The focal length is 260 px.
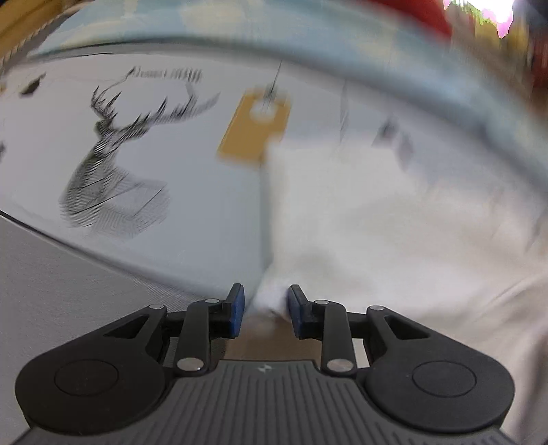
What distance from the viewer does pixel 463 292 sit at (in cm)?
18.9

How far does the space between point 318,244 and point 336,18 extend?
500 mm

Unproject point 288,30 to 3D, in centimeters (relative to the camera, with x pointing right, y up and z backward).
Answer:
(3.7, 34.3, -34.1)

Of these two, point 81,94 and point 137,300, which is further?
point 81,94

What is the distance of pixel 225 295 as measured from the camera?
0.617 ft

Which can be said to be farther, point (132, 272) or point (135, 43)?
point (135, 43)

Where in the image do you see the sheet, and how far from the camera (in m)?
(171, 171), 0.224 m

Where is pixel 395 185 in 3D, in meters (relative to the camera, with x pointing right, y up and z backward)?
(0.130, 0.044, -0.231)

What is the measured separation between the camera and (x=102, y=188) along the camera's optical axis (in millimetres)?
207

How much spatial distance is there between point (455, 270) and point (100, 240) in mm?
334

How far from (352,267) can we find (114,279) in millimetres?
190

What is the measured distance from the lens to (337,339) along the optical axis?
75 millimetres

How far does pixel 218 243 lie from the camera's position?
20.4cm

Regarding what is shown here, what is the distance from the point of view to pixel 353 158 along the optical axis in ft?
0.80

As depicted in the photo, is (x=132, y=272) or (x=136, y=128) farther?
(x=136, y=128)

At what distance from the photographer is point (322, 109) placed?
0.29m

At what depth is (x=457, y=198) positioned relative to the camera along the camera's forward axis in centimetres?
26.1

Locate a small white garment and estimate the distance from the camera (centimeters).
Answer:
(376,219), 21.1 centimeters

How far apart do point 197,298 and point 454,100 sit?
0.55 meters
